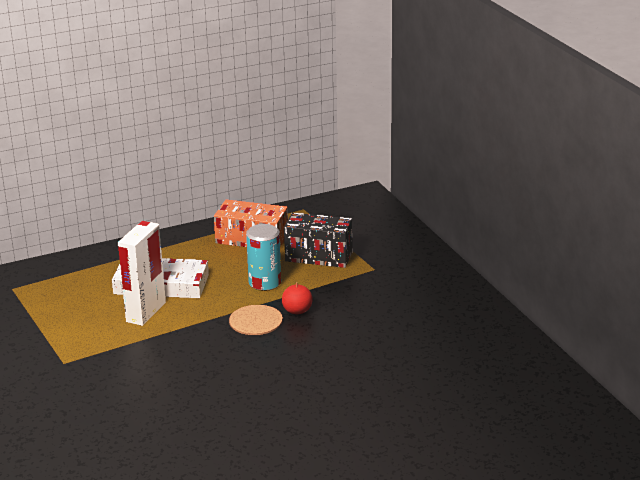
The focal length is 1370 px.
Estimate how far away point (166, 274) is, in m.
2.742
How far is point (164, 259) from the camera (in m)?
2.795
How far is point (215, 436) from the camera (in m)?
2.335
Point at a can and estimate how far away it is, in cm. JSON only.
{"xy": [263, 257], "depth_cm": 270.5}
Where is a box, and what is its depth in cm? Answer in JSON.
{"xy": [244, 217], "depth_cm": 287.6}
